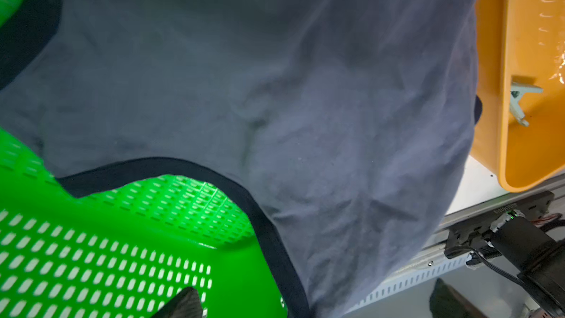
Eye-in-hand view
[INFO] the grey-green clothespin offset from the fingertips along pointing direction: 19.2 cm.
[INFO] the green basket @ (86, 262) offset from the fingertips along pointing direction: 6.2 cm.
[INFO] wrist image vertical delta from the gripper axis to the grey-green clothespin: 4.0 cm up.
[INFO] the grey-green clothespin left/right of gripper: Right.
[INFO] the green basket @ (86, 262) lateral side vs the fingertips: Left.
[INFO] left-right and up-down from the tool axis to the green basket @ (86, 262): 16.8 cm left, 5.0 cm down.
